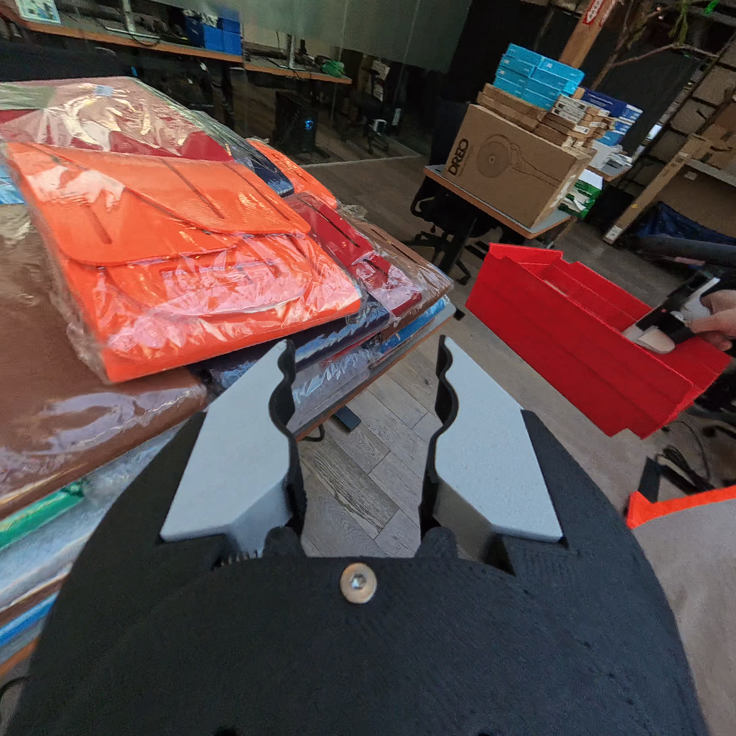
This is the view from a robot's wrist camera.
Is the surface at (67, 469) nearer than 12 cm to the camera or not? no
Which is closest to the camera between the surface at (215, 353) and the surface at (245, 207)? the surface at (215, 353)
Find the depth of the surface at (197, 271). 29 cm
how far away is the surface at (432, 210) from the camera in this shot 211 cm
